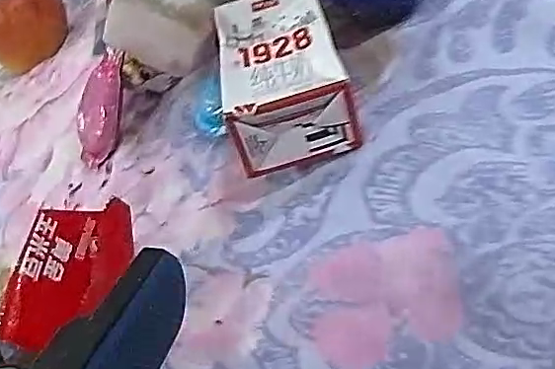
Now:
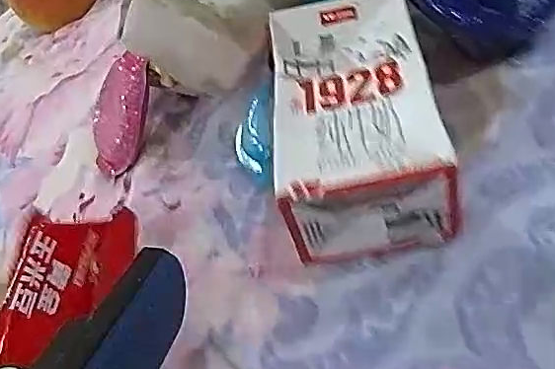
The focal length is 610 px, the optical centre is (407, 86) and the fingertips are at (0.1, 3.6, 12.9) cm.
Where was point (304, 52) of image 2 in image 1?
[241, 31]
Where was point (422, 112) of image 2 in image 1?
[326, 58]
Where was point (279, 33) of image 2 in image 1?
[222, 20]
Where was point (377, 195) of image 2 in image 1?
[296, 112]
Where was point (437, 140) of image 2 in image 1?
[336, 71]
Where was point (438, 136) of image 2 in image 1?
[337, 69]
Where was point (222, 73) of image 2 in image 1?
[182, 54]
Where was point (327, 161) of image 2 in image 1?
[259, 91]
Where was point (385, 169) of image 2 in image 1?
[299, 91]
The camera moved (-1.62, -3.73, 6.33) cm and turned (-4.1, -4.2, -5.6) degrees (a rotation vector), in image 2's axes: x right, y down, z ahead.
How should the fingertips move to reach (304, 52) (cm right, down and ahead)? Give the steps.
Same point in image 1: (241, 31)
Lens distortion: small
Without the rotation = (241, 31) rotated by (4.1, 4.2, 5.6) degrees = (295, -26)
Disparity in y = -26 − 52 = -78 px
Pixels from centre = -26 − 86 = -112 px
Depth = (focal length × move down − pixels from centre × move ahead) / disparity = (610 × (-3.73) − (-112) × 6.33) / (-78) = (-2275.3 − (-708.96)) / (-78) = -1566.34 / (-78) = 20.1 cm
Right of the camera = (x − centre x) × depth / focal length = (304 − 407) × 20.1 / 610 = -3.4 cm
Down from the camera = (y − centre y) × depth / focal length = (52 − 86) × 20.1 / 610 = -1.1 cm
From the fingertips = (right, down, depth) − fingertips = (-3.4, -1.1, 20.1) − (0.1, 3.6, 12.9) = (-3.5, -4.7, 7.2) cm
If I closed now, would that point be between the fingertips? no
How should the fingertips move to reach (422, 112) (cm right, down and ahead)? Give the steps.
Same point in image 1: (326, 58)
Lens distortion: small
Without the rotation = (326, 58) rotated by (4.1, 4.2, 5.6) degrees = (376, 9)
Disparity in y = 9 − 112 = -103 px
Pixels from centre = 9 − 86 = -77 px
Depth = (focal length × move down − pixels from centre × move ahead) / disparity = (610 × (-3.73) − (-77) × 6.33) / (-103) = (-2275.3 − (-487.41)) / (-103) = -1787.89 / (-103) = 17.4 cm
Right of the camera = (x − centre x) × depth / focal length = (422 − 407) × 17.4 / 610 = 0.4 cm
Down from the camera = (y − centre y) × depth / focal length = (112 − 86) × 17.4 / 610 = 0.7 cm
From the fingertips = (right, down, depth) − fingertips = (0.4, 0.7, 17.4) − (0.1, 3.6, 12.9) = (0.3, -2.9, 4.5) cm
If I closed now, would that point be between the fingertips? no
